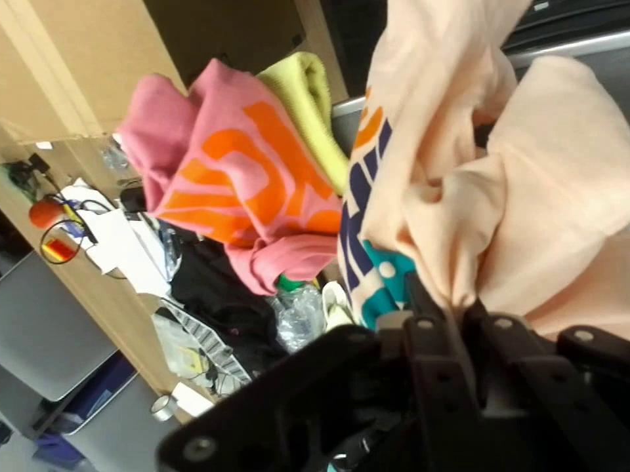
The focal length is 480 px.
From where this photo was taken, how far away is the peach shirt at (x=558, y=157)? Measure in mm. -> Its depth is about 151 mm.
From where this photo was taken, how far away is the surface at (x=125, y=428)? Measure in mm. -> Its depth is about 1936 mm.
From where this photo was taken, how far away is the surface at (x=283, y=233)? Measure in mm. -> Its depth is about 365 mm.
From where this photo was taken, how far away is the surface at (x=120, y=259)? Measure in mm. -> Its depth is about 1321 mm.
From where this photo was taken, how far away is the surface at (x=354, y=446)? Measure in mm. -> Its depth is about 118 mm.
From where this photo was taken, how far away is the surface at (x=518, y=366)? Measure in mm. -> Its depth is about 100 mm.
